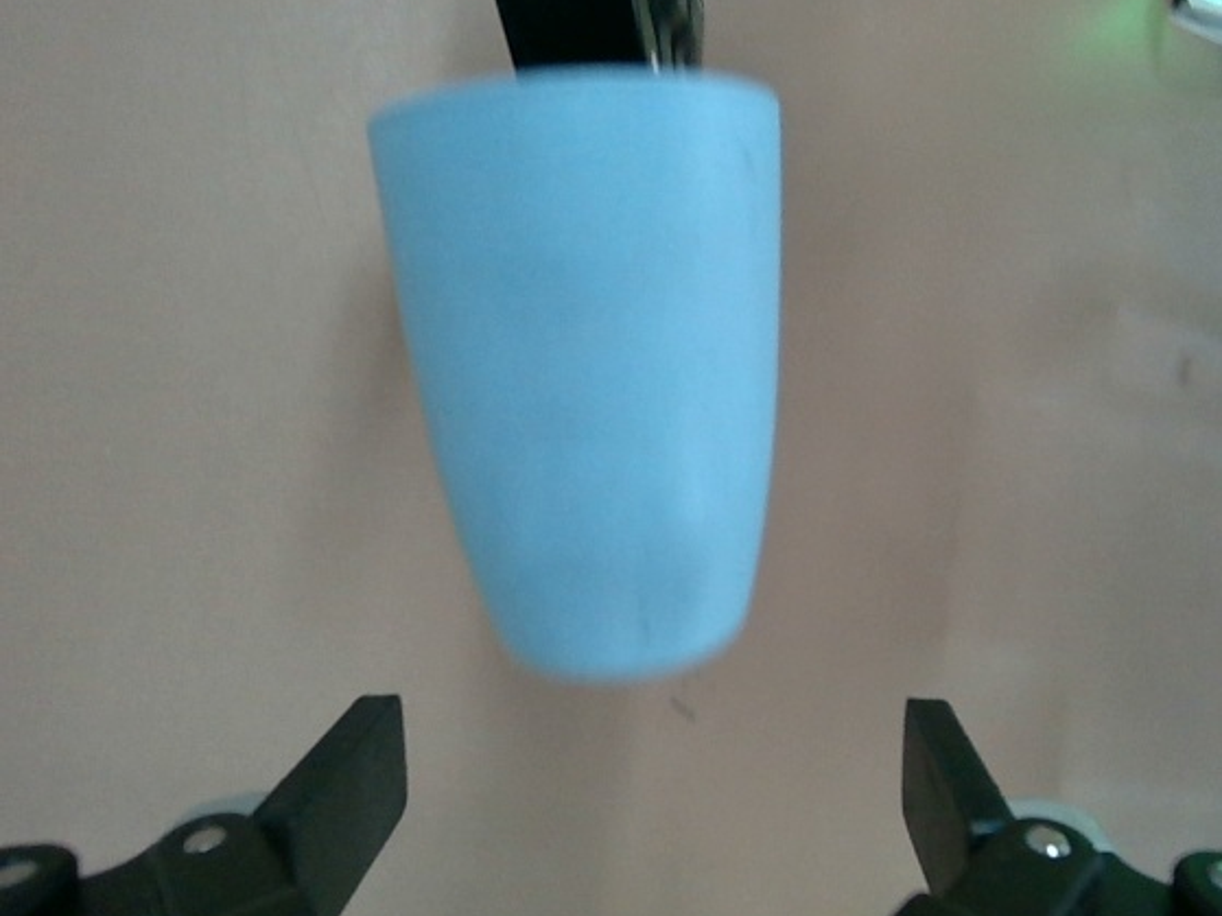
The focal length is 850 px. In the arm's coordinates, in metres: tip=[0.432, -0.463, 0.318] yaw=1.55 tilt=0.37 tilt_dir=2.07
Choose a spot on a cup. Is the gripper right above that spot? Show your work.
Cup: at (584, 213)
Going straight down, the gripper lands at: (507, 595)
Offset right in the picture ~ -0.019 m (measured parallel to the ground, though from here the point appears right of the landing spot)
Offset up in the picture ~ 0.094 m
Picture right, in the arm's axes = (cos(yaw), sin(yaw)) = (cos(1.55), sin(1.55)) = (0.021, 1.000)
Picture up, in the arm's axes = (-sin(yaw), cos(yaw)) = (-1.000, 0.021)
Move = offset right * picture right + offset up * picture up = -0.019 * (0.021, 1.000) + 0.094 * (-1.000, 0.021) = (-0.094, -0.017) m
Goal = tip + move = (0.432, -0.463) + (-0.094, -0.017) = (0.338, -0.480) m
Length of the move = sqrt((-0.094)**2 + (-0.017)**2) = 0.096 m
Lined up (within 0.02 m)? 0.096 >= 0.02, so no
